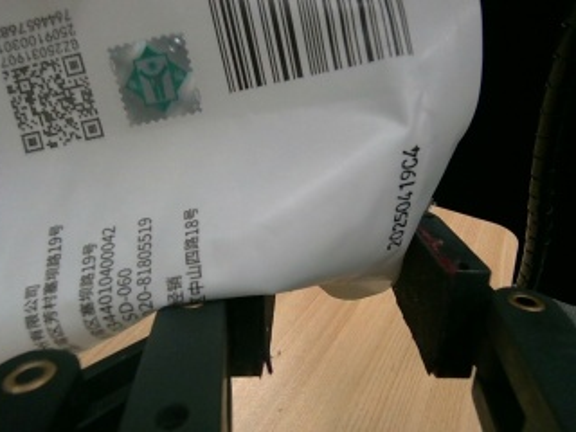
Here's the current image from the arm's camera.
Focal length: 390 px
From the camera, how far is pixel (378, 396)?
Roughly 20.6 centimeters
Pixel (335, 337) or pixel (407, 407), farther from camera?
Pixel (335, 337)
Find the real distance, not the image one, between pixel (407, 407) and pixel (488, 233).
Roughly 20.4 centimeters
How far does pixel (269, 389) lie from the point of view of this shot?
Roughly 20.8 centimeters
Distance of pixel (488, 233) from camera < 17 centimeters? Return a boolean.
False
Of pixel (450, 386) and pixel (467, 227), which one is farther from the camera?
Pixel (467, 227)
In the actual world, pixel (335, 337) is how far from pixel (378, 396)?
Roughly 4.4 centimeters
